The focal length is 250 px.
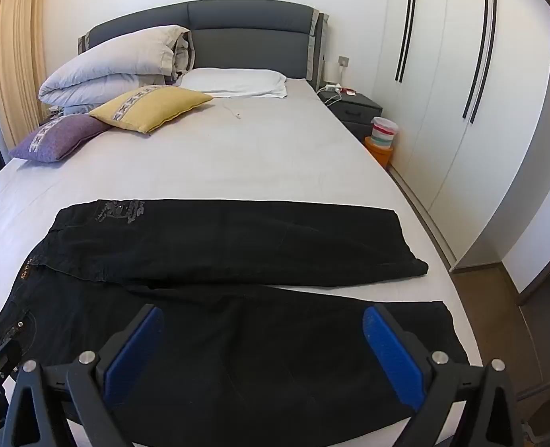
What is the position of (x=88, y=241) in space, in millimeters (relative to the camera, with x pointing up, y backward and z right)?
(-26, -323, -310)

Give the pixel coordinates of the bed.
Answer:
(222,158)

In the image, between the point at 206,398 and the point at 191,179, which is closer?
the point at 206,398

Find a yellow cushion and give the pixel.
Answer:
(151,108)

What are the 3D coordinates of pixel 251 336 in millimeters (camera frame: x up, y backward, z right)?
(-130, -261, -27)

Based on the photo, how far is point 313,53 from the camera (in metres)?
1.480

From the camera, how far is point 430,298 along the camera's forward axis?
1.102 feet

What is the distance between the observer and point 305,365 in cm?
24.1

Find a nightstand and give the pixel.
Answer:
[354, 112]

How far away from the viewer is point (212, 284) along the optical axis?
31.0 cm

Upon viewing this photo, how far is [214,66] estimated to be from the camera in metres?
1.400

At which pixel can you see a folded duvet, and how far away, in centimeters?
(115, 66), 90.6 centimeters

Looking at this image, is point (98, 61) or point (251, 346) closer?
point (251, 346)

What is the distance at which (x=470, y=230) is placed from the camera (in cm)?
95.9

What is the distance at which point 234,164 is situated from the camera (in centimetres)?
60.8

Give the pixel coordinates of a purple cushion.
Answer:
(59, 138)

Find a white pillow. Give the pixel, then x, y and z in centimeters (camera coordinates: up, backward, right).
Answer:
(238,82), at (81.9, -124.1, -19.9)

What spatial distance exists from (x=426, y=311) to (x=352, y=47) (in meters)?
2.050

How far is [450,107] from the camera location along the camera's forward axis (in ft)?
3.275

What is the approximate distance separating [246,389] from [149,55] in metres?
1.442

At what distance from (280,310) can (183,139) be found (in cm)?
64.3

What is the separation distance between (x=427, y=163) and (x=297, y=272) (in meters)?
1.386
